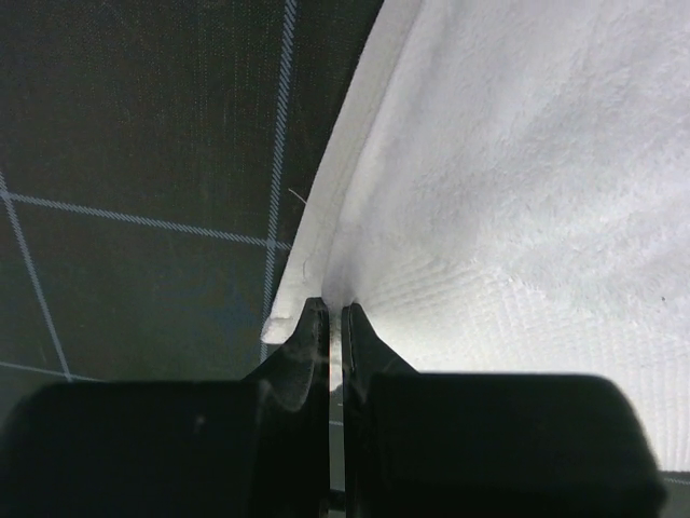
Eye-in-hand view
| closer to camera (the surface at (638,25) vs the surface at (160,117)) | The surface at (638,25) |
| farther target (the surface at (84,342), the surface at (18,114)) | The surface at (84,342) |
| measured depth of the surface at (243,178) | 5.8 in |
